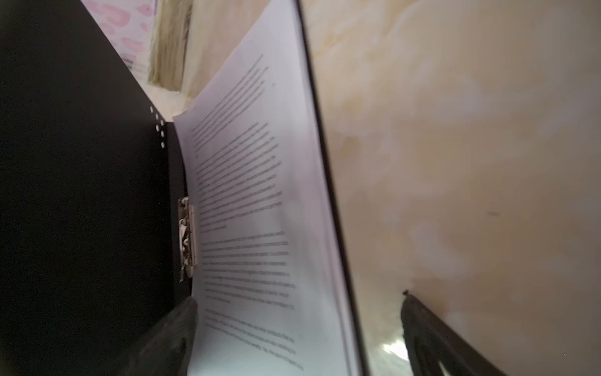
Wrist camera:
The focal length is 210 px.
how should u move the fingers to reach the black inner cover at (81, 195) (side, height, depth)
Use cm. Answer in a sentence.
That's 14.0 cm to the left, 2.3 cm up and 6.0 cm forward.

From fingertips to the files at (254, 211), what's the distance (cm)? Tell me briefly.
About 9.6 cm straight-line.

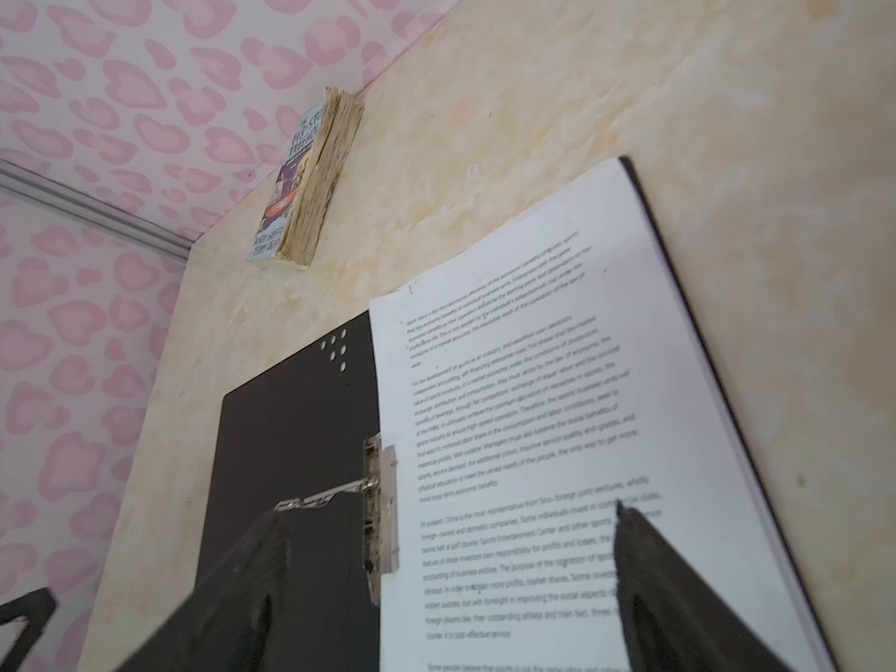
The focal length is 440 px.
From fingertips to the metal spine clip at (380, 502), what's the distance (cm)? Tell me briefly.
About 22.9 cm straight-line.

